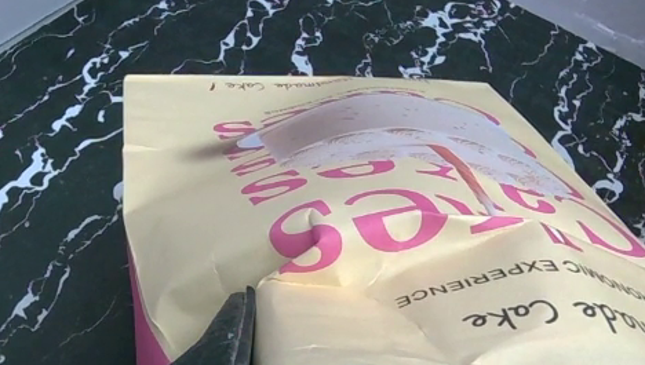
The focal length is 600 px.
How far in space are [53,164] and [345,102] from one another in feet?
0.770

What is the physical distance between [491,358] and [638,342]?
0.034 m

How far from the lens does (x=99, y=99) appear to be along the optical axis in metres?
0.422

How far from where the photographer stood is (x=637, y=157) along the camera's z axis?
0.524 metres

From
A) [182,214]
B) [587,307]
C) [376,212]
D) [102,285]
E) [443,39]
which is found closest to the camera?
[587,307]

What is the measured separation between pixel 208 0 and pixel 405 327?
0.450m

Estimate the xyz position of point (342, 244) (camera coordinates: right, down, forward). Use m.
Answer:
(0.005, 0.015, 0.146)

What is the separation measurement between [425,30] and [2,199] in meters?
0.389

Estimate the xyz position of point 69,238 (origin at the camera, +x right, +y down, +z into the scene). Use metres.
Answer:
(-0.153, 0.034, 0.347)

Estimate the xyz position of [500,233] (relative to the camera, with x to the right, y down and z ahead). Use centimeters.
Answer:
(4.4, 1.3, 15.3)

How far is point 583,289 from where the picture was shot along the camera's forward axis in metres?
0.136

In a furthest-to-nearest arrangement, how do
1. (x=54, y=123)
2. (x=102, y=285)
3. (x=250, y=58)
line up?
1. (x=250, y=58)
2. (x=54, y=123)
3. (x=102, y=285)

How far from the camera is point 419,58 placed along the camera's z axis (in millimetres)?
539

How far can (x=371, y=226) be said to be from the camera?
151mm

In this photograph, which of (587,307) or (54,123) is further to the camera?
(54,123)

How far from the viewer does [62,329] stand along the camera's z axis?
0.311m

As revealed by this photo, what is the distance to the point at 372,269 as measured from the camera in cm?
14.3

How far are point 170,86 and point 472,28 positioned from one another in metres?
0.398

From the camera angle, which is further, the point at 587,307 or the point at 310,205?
the point at 310,205

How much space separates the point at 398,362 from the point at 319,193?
0.221 ft

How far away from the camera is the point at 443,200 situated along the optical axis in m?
0.161

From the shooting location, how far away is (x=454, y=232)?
152 mm

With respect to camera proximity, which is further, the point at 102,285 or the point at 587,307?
the point at 102,285
